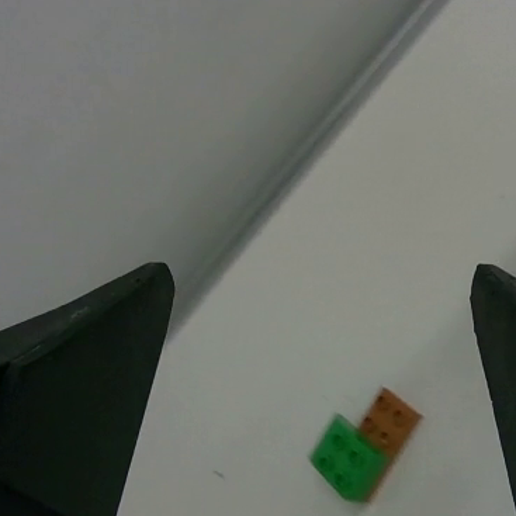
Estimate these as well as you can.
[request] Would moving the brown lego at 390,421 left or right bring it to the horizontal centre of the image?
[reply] left
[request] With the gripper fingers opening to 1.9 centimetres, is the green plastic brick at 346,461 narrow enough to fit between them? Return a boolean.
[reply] false
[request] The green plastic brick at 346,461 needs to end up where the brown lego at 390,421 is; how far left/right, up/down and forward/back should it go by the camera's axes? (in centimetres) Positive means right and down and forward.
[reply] [2.8, -1.7, 2.0]
